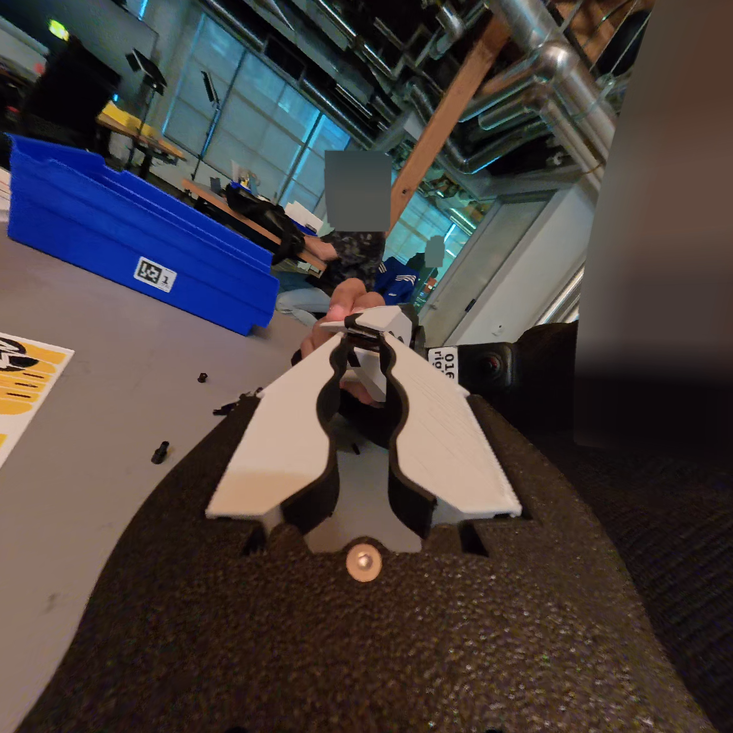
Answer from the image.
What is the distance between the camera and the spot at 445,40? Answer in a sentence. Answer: From the lens, the spot at 445,40 is about 2.35 m away.
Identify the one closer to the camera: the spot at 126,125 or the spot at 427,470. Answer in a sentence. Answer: In the depth comparison of the spot at 126,125 and the spot at 427,470, the closer one is the spot at 427,470.
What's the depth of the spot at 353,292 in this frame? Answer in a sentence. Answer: Along the camera's viewing axis, the spot at 353,292 is 0.24 m out.
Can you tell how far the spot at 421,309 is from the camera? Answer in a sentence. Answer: In this image, the depth of the spot at 421,309 is roughly 4.26 m.
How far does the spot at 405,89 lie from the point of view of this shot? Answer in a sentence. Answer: The distance from the camera to the spot at 405,89 is 3.36 m.
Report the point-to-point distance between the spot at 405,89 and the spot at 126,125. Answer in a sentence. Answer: A straight line from the spot at 405,89 to the spot at 126,125 would be 2.87 m long.
